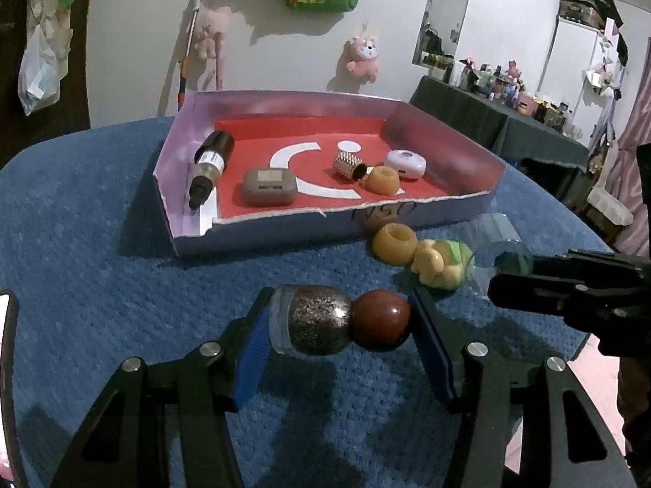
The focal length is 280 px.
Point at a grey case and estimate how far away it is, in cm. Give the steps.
Location: (268, 186)
Edge pixels: (242, 187), (297, 187)
Size in pixels = 297 - 242 = 55 px
True size: about 4.8 cm
Distance from the camera = focal length * true size / size in pixels = 280 * 4.8 / 55 = 24.4 cm
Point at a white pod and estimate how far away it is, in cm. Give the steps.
Location: (406, 162)
Edge pixels: (385, 157), (425, 170)
Size in pixels = sqrt((425 - 385)^2 + (170 - 157)^2) = 42 px
True size: about 5.0 cm
Distance from the camera = focal length * true size / size in pixels = 280 * 5.0 / 42 = 33.3 cm
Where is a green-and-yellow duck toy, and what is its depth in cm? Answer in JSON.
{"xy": [443, 262], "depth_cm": 18.7}
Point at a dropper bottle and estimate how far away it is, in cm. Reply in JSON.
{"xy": [210, 166], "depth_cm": 23.9}
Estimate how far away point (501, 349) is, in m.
0.161
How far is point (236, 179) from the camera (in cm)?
27.0
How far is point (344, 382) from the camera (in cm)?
13.4
